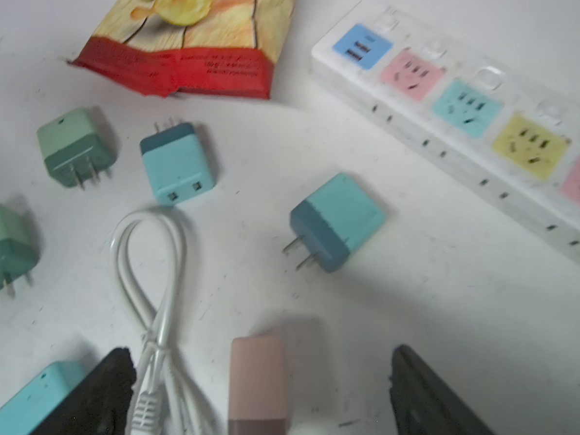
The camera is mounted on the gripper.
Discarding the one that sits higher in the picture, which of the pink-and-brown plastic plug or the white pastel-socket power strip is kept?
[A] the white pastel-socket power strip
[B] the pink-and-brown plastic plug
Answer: B
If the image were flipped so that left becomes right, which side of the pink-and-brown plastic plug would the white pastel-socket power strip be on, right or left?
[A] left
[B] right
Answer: A
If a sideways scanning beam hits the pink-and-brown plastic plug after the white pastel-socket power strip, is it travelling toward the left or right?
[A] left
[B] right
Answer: A
